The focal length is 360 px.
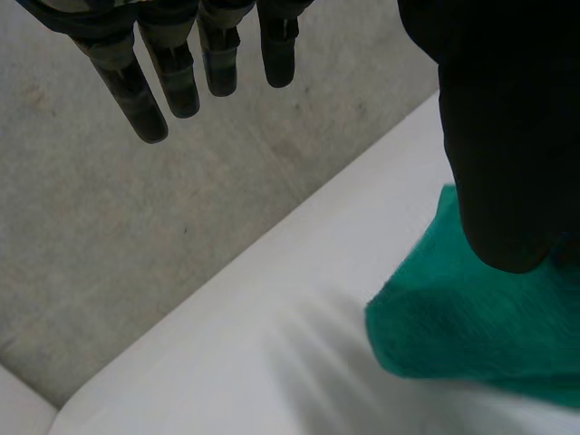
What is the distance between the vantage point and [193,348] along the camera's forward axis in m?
0.459

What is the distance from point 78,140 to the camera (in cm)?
57.0

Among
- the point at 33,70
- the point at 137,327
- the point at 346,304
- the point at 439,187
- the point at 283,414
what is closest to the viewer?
the point at 283,414

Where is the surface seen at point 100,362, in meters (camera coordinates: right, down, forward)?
(-0.336, 0.250, 0.622)

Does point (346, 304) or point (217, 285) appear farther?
point (217, 285)

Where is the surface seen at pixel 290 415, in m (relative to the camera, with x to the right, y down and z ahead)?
(0.000, 0.142, 0.257)

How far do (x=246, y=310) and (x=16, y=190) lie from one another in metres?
0.419

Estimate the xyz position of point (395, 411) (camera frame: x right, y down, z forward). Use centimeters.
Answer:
(6.2, 11.4, 21.0)

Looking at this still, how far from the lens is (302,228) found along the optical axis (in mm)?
575

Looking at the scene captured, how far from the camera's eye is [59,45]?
0.546m

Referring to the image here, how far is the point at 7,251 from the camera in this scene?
1.832ft

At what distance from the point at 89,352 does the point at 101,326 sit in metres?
0.049

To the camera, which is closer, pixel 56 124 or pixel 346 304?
pixel 346 304

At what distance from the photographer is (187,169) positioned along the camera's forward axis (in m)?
0.629

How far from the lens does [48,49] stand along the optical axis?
0.542 metres

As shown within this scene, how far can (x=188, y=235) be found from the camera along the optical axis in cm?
64.3

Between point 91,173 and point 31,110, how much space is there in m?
0.124

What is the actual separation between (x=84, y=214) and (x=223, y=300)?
0.279m

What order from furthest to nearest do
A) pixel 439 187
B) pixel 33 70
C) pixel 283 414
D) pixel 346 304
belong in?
pixel 33 70 > pixel 439 187 > pixel 346 304 > pixel 283 414

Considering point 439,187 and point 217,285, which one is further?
point 217,285

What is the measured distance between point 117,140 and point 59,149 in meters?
0.087

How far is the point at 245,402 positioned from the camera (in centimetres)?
30.2

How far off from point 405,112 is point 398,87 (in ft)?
0.179
